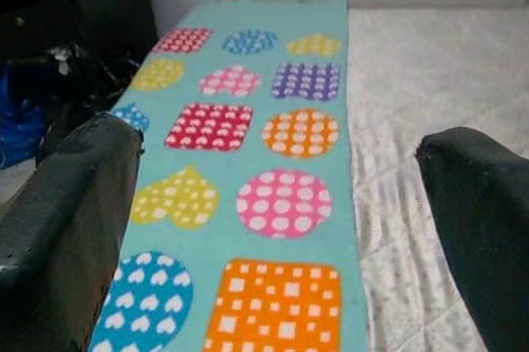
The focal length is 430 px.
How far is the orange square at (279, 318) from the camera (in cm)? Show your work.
Real span ≈ 13.7 cm
Endpoints: (211, 318), (339, 318)
Span in the image = 339 - 211 = 128 px
Depth = focal length * real span / span in the image = 430 * 13.7 / 128 = 46.0 cm
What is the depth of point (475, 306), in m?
0.080
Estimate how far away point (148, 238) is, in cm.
56.7
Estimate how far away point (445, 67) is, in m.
0.889
